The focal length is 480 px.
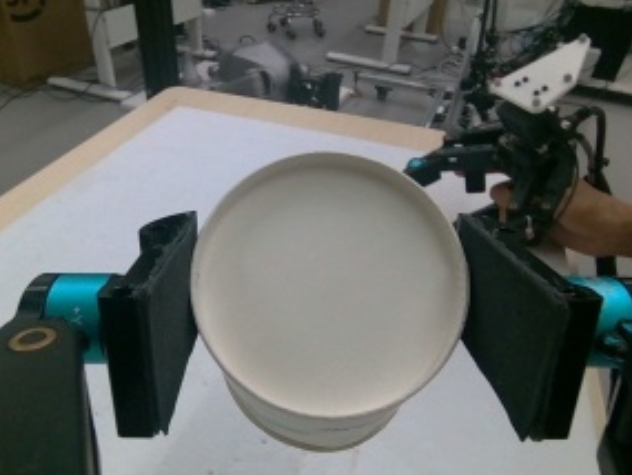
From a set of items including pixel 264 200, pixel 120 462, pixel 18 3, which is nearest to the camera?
pixel 264 200

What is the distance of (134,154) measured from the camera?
1.838 feet

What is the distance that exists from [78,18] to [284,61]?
114.1 cm

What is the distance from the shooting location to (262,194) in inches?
3.60

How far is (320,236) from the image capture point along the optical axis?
0.090m

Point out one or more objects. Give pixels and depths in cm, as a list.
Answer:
- cup (324, 300): 8.7 cm

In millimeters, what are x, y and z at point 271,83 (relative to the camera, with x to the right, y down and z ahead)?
(-188, -641, 2002)

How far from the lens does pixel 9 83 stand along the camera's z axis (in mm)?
2268

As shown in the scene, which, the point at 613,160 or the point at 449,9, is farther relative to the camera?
the point at 449,9

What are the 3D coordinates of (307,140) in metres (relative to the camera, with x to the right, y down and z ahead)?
(-0.013, -0.123, 0.617)

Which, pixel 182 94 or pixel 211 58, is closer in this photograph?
pixel 182 94

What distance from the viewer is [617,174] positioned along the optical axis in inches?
79.46

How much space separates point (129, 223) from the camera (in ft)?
1.487

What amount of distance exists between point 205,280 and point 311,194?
0.026 m

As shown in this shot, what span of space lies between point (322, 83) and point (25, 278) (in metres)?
1.807

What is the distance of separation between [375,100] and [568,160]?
6.836 ft

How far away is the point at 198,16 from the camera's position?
2.586 m

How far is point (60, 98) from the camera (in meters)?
2.183
